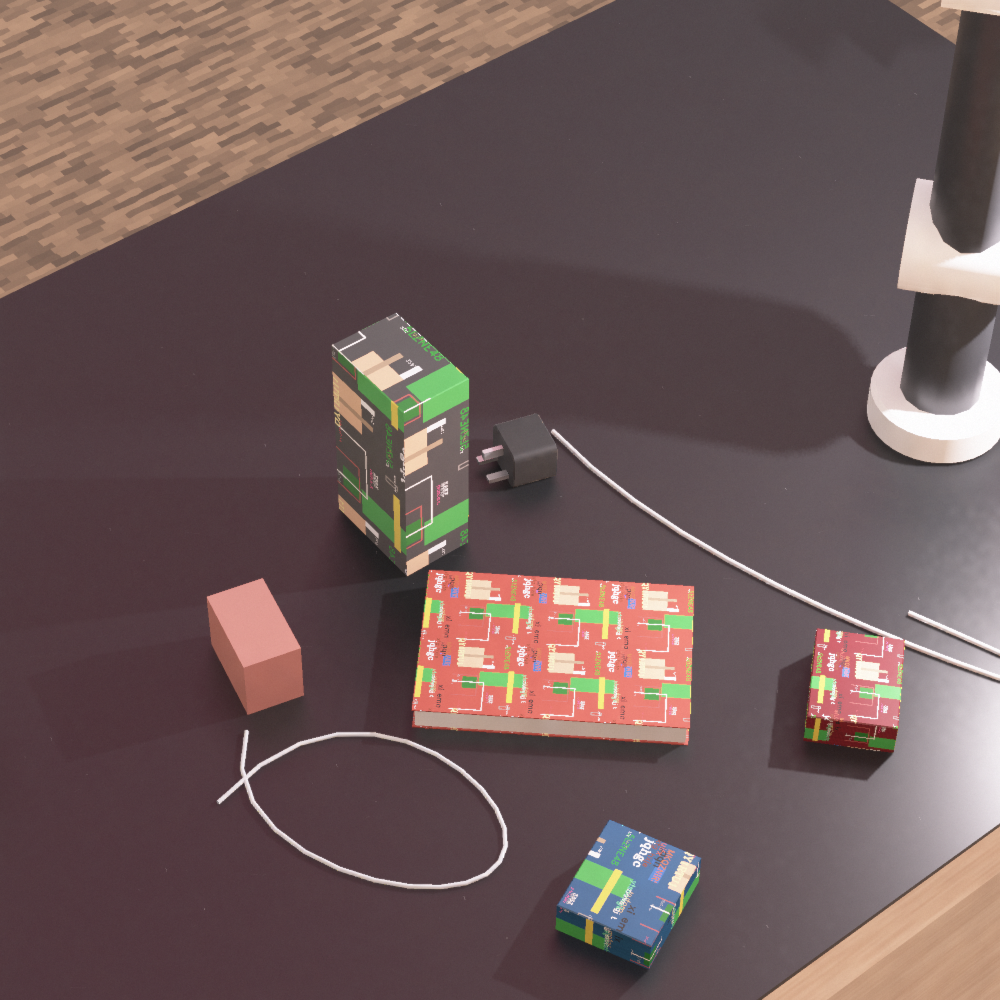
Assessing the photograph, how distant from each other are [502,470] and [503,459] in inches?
0.57

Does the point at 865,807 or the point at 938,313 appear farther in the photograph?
the point at 938,313

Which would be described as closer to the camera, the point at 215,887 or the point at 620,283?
the point at 215,887

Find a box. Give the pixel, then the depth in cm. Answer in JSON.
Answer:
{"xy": [854, 690], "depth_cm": 195.2}

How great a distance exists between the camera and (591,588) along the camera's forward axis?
6.664 feet

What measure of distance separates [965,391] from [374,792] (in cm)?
59.3

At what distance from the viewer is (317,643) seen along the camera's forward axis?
2016mm

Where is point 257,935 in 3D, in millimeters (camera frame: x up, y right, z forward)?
(-302, -168, 1833)

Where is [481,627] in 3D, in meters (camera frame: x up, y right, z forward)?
(-0.096, -0.014, 2.003)

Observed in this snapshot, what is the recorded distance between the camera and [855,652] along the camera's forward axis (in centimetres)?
197.8

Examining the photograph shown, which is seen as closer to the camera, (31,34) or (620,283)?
(620,283)

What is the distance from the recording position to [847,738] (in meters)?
1.946

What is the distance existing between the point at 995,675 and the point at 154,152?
172.7cm

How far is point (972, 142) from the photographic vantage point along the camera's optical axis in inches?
75.35

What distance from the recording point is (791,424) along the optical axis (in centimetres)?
218.6

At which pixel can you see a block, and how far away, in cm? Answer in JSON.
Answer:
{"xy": [255, 646], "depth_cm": 194.2}

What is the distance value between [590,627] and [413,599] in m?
0.144

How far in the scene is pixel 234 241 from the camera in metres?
2.335

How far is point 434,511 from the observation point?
203.5 centimetres
